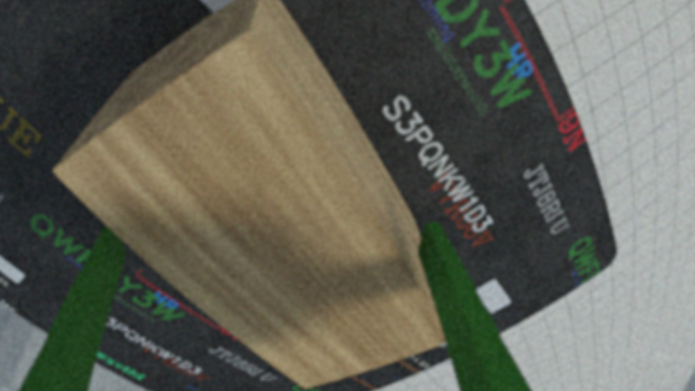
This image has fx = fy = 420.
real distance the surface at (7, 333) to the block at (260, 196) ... 1739 mm
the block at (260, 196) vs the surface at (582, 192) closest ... the block at (260, 196)
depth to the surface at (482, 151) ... 175 mm
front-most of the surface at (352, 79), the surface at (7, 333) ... the surface at (352, 79)
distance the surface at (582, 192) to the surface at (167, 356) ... 269 mm
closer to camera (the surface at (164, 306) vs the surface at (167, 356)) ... the surface at (164, 306)
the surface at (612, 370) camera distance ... 379 mm
